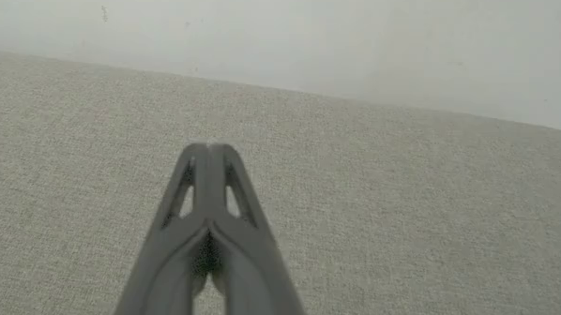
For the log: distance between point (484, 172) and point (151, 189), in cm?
25.1 centimetres
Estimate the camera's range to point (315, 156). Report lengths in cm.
35.3 centimetres
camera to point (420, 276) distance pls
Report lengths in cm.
27.8 centimetres
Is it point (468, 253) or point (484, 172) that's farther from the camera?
point (484, 172)
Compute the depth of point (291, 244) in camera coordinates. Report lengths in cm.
27.9 centimetres
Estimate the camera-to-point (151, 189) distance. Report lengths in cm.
29.2 centimetres
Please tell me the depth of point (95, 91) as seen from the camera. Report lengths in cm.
38.7 centimetres
